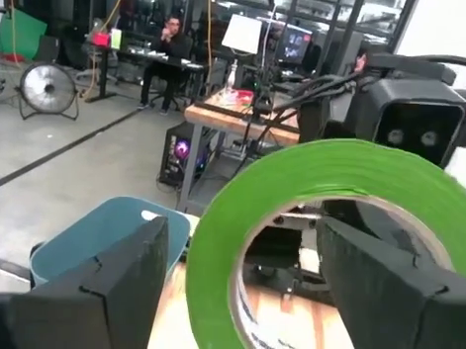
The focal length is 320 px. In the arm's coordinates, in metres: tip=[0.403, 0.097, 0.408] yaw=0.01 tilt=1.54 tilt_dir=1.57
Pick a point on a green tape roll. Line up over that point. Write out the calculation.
Green tape roll: pixel (350, 169)
Spot straight below the gripper: (222, 311)
Offset right in the image ~ 0.032 m
Offset up in the image ~ 0.008 m
Image right, in the arm's axes = (cos(yaw), sin(yaw)) = (cos(0.01), sin(0.01)) = (1.000, 0.010)
Image up, in the arm's axes = (-sin(yaw), cos(yaw)) = (-0.010, 1.000)
Move = offset right * image right + offset up * image up = 0.032 * (1.000, 0.010) + 0.008 * (-0.010, 1.000) = (0.032, 0.008) m
New position = tip + move = (0.403, 0.097) + (0.032, 0.008) = (0.435, 0.105) m
Distance to move = sqrt(0.032**2 + 0.008**2) = 0.033 m
Lined up before moving (within 0.02 m)? 0.033 >= 0.02, so no
